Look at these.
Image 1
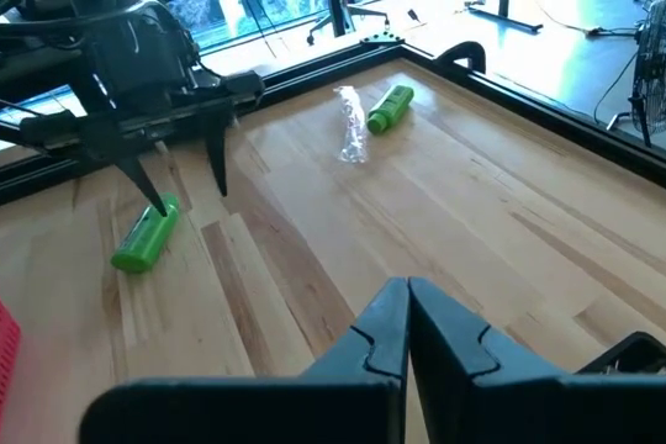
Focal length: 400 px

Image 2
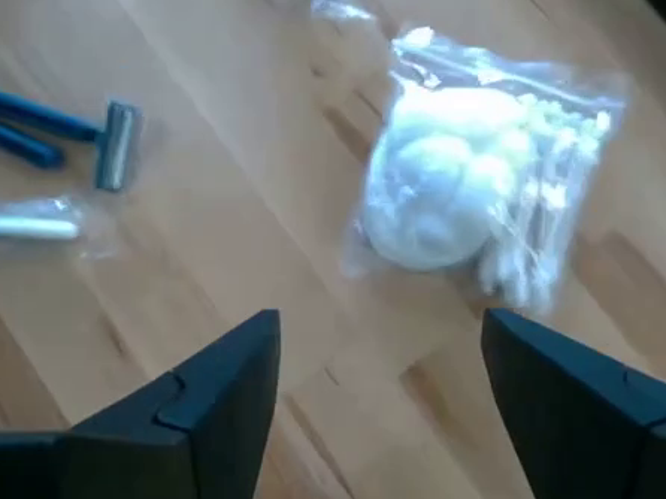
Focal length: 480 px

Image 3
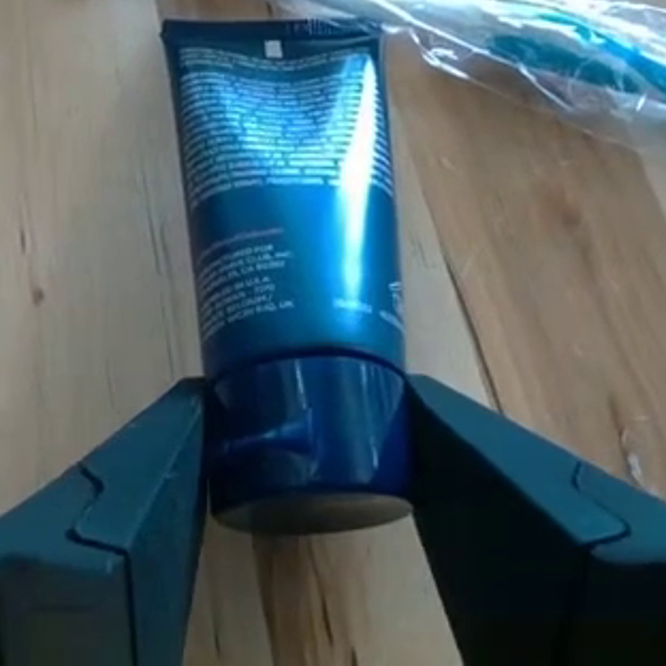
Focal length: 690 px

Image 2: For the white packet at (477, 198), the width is 85mm.
